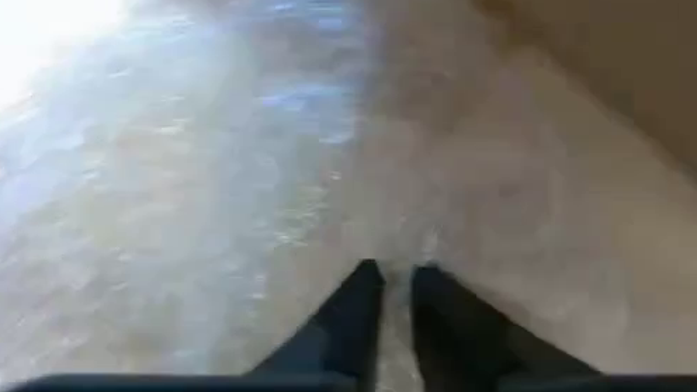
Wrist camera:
The image puts the surface at (420, 114) at a depth of 11cm.
As the crow flies, the surface at (655, 277) to the surface at (295, 262) is 8cm.
Measured point to point, the surface at (420, 114) and the surface at (193, 9) are 7cm apart.
